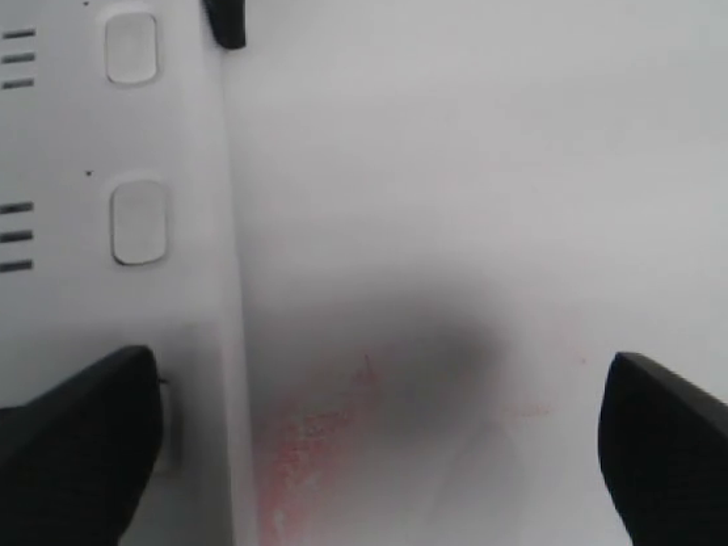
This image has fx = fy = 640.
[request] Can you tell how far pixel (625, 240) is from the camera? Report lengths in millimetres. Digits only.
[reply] 160
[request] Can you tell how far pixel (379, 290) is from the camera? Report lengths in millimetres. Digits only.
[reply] 158
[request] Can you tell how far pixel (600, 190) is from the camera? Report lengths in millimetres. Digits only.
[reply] 163
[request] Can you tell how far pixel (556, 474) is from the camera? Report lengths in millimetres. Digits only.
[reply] 150
